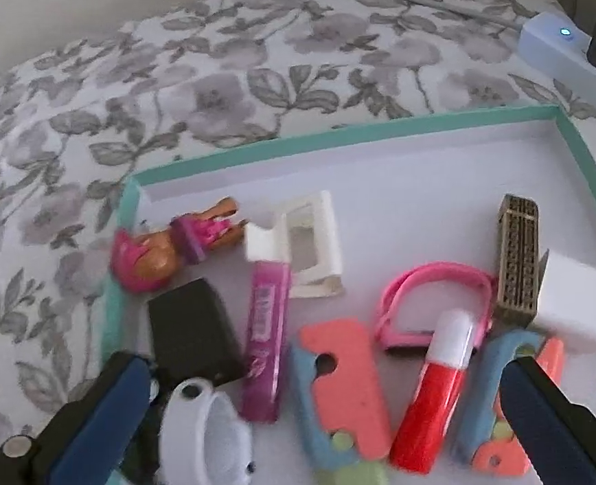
Operator: Depth to the black block at (193,334), please.
Robot: 19.7 centimetres
Operator: Depth to the salmon toy knife at (348,409), please.
Robot: 17.4 centimetres
Operator: Depth to the white cube charger at (575,299), please.
Robot: 16.7 centimetres
Operator: Depth to the white power strip at (581,66), please.
Robot: 24.1 centimetres
Operator: Depth to the doll at (149,258), please.
Robot: 21.3 centimetres
